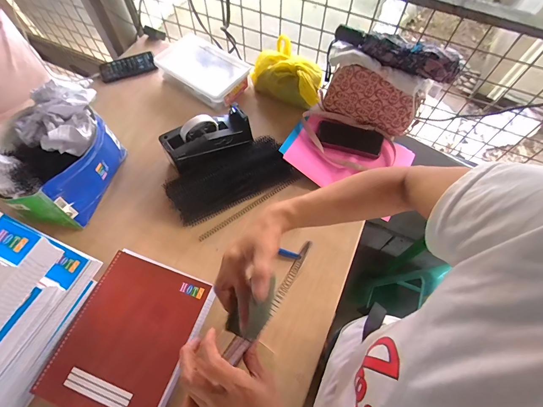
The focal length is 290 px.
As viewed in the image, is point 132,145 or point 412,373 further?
point 132,145

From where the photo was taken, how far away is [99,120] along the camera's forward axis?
61.0cm

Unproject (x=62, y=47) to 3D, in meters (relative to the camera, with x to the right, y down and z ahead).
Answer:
(-0.875, -0.653, 1.227)

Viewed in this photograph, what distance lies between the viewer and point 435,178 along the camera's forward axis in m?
0.383

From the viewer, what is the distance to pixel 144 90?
2.708ft

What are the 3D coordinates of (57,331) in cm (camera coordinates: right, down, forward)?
(-36.0, 21.5, 49.4)

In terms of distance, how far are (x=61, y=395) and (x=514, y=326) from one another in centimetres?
60.3

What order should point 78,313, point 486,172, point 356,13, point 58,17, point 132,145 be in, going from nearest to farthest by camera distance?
point 486,172
point 78,313
point 356,13
point 132,145
point 58,17

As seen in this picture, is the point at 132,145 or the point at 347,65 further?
the point at 132,145

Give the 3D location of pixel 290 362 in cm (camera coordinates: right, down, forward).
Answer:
(3.5, 28.6, 52.7)

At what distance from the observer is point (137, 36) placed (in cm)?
97.7

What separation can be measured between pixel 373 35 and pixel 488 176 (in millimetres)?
521

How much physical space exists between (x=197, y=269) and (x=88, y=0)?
870mm

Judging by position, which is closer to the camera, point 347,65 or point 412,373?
point 412,373

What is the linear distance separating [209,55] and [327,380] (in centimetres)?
84.5

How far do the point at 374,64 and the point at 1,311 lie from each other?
2.562 ft

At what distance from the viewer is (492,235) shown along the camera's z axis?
0.739 feet

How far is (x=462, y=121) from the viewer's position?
0.810 m

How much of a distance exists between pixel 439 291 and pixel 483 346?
55mm

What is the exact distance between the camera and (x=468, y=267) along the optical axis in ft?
0.759

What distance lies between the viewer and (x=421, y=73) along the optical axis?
641mm

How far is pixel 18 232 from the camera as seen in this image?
15.31 inches

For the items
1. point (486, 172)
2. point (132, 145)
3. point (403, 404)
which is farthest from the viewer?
point (132, 145)
